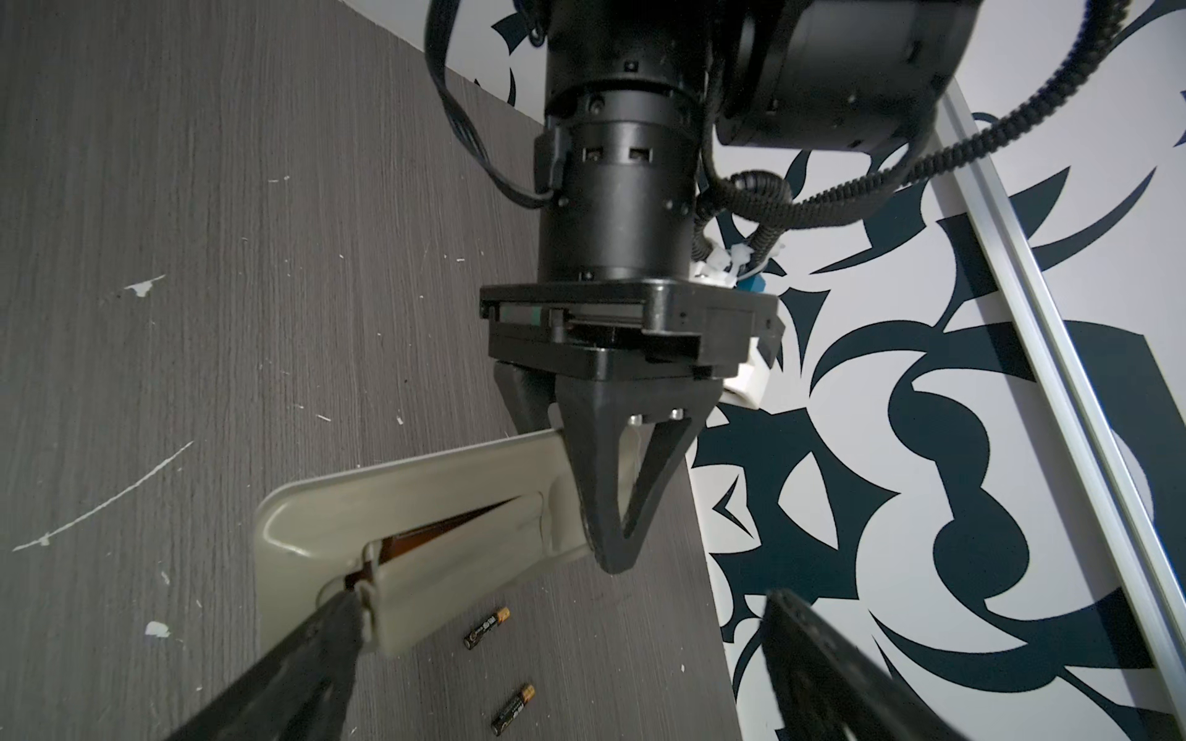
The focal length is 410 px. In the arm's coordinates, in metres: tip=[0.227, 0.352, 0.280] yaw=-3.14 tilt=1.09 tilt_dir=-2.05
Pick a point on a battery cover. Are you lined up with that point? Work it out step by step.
Battery cover: at (462, 578)
Where the gripper would land if lowered straight down: (464, 606)
Offset right in the image ≈ -0.003 m
Offset up in the image ≈ 0.007 m
Image right, in the arm's axes = (cos(yaw), sin(yaw)) = (cos(-3.14), sin(-3.14)) = (-1.000, -0.002)
Image up, in the arm's axes = (-sin(yaw), cos(yaw)) = (0.002, -1.000)
Move = offset right × image right + offset up × image up = -0.003 × (-1.000, -0.002) + 0.007 × (0.002, -1.000) = (0.003, -0.007) m
Goal = tip + move = (0.227, 0.352) + (0.003, -0.007) = (0.230, 0.345) m
Distance to move = √(0.003² + (-0.007)²) = 0.008 m
Lined up (within 0.02 m)? 0.008 < 0.02, so yes
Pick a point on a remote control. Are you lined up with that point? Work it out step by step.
Remote control: at (411, 501)
Where the gripper would land if lowered straight down: (464, 606)
Offset right in the image ≈ -0.023 m
Offset up in the image ≈ 0.025 m
Image right, in the arm's axes = (cos(yaw), sin(yaw)) = (cos(-3.14), sin(-3.14)) = (-1.000, -0.002)
Image up, in the arm's axes = (-sin(yaw), cos(yaw)) = (0.002, -1.000)
Move = offset right × image right + offset up × image up = -0.023 × (-1.000, -0.002) + 0.025 × (0.002, -1.000) = (0.023, -0.025) m
Goal = tip + move = (0.227, 0.352) + (0.023, -0.025) = (0.250, 0.327) m
Distance to move = √(0.023² + (-0.025)²) = 0.034 m
Lined up (within 0.02 m)? 0.034 ≥ 0.02, so no
